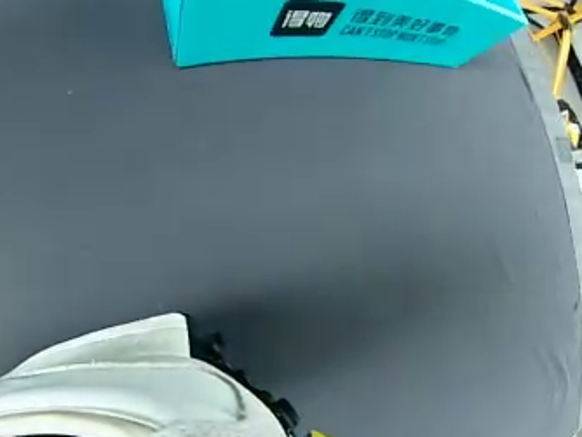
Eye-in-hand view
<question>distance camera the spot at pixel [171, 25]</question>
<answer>Approximately 297 mm.</answer>
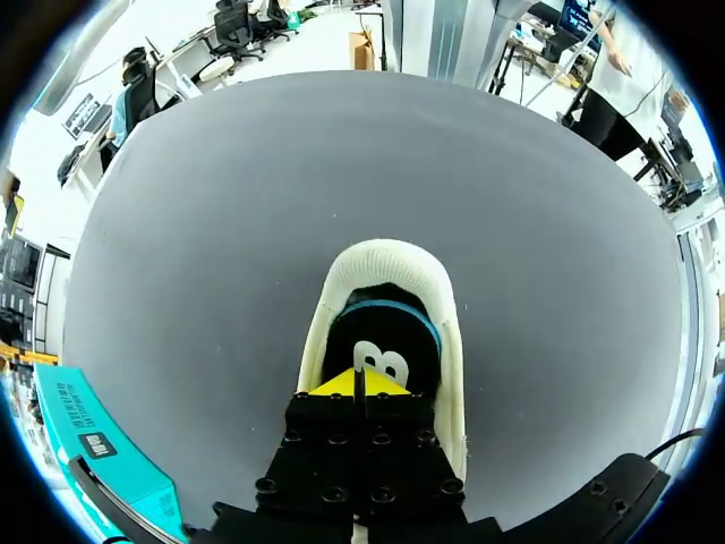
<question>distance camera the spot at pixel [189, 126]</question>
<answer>Approximately 296 mm.</answer>
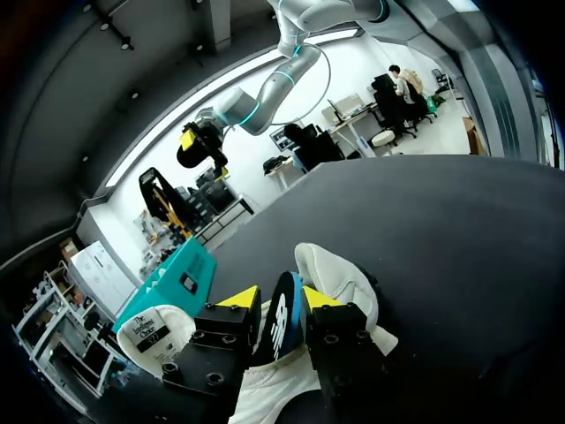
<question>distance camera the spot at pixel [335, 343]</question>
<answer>Approximately 62 mm.</answer>
